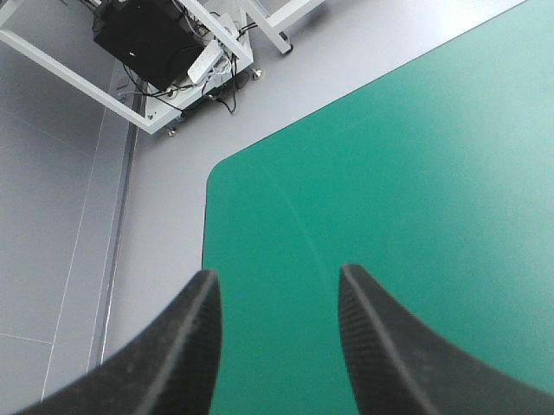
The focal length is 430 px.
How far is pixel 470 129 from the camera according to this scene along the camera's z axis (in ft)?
1.351

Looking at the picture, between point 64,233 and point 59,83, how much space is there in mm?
933

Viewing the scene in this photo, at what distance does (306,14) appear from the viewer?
2.032m

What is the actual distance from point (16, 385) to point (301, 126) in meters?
1.762

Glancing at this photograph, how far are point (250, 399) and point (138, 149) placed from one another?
2.330 m

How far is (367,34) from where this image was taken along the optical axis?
170.0 cm

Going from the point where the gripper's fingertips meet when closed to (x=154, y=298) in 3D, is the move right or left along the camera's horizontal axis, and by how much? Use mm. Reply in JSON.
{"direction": "left", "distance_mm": 508}

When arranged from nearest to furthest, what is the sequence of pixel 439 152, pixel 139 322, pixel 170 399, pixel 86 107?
1. pixel 170 399
2. pixel 439 152
3. pixel 139 322
4. pixel 86 107

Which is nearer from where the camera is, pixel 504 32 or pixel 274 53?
pixel 504 32

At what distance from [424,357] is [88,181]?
8.398 feet

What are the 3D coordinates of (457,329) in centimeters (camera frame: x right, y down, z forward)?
(14.3, 11.2, 33.7)

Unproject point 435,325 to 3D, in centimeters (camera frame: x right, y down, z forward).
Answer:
(13.0, 11.2, 34.7)

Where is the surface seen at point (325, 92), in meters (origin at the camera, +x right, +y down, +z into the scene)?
(0.208, -0.377, 1.709)

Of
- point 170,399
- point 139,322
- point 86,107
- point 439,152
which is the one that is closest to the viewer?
point 170,399

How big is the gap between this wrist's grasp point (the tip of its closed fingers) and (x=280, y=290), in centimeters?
33.9

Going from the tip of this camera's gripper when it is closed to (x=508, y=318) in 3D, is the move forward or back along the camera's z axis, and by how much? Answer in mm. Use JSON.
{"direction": "forward", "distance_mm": 201}

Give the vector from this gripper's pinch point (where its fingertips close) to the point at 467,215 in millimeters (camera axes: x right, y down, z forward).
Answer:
(167, -6, 254)

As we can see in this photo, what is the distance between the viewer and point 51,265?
2.022 meters

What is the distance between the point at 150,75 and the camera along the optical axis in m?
2.116

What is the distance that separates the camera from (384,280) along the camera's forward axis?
389 millimetres

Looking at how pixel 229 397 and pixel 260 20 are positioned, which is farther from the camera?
pixel 260 20

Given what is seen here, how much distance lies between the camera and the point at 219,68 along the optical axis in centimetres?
203.2

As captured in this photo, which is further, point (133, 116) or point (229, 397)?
point (133, 116)

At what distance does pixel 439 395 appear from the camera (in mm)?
61

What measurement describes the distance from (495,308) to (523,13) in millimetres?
304

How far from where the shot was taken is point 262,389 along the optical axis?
410mm

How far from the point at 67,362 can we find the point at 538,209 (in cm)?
197.7
